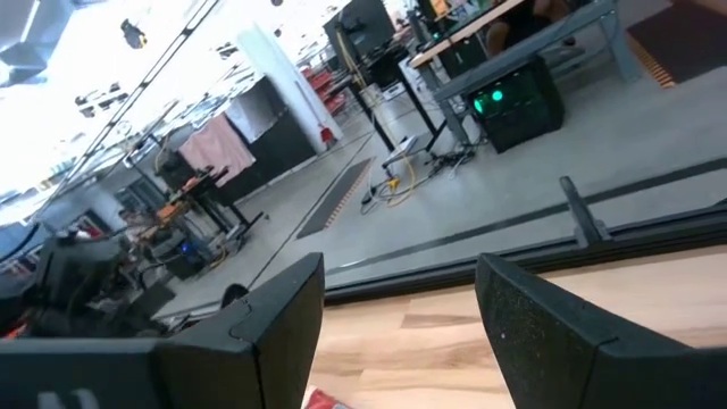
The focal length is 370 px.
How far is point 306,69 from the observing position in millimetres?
4821

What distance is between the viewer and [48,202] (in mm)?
4348

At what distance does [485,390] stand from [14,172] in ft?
18.408

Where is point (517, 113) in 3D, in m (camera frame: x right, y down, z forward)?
(1.162, -0.738, 2.827)

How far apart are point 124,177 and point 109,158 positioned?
0.952 feet

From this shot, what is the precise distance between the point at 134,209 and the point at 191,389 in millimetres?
5700

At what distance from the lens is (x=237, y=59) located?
184.93 inches

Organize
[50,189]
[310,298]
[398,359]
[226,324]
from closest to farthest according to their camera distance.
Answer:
[226,324]
[310,298]
[398,359]
[50,189]

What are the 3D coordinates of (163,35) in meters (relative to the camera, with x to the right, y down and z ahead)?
(-2.494, -2.086, 4.365)

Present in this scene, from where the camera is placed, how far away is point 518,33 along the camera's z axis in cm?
270.2

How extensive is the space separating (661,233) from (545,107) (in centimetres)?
277.8

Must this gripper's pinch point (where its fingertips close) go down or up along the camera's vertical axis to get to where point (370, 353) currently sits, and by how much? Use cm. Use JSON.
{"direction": "down", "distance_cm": 13.8}

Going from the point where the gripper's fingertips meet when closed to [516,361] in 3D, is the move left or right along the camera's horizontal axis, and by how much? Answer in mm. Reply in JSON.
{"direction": "right", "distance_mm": 23}

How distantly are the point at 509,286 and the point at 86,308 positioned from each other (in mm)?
533

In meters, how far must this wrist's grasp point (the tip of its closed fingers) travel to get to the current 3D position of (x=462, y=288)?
0.306

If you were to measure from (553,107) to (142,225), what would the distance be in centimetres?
502.7

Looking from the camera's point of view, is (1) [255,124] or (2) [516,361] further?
(1) [255,124]

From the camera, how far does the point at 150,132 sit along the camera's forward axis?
15.583ft

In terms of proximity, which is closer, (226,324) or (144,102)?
(226,324)

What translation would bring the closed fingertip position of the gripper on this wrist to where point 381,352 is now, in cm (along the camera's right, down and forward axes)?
(0.3, 13.4, 27.3)

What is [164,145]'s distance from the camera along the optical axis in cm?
482.4

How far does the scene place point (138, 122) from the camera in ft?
15.379

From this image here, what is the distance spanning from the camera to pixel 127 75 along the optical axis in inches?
175.44

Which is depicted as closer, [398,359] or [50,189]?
[398,359]

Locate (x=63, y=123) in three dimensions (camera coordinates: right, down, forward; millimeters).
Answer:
(-3693, -1020, 4336)

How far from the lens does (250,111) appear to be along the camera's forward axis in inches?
194.58

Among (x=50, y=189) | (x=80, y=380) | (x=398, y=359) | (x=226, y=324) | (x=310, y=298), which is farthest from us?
(x=50, y=189)
